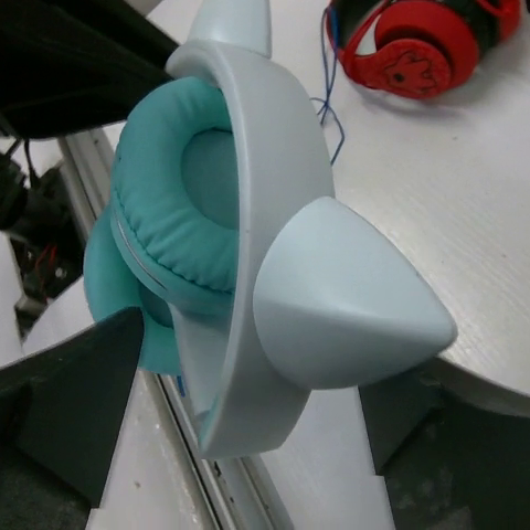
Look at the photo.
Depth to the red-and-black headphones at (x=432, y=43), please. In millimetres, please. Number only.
318
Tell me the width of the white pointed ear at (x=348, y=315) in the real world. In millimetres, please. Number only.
39
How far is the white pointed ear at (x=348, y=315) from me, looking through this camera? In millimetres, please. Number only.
86
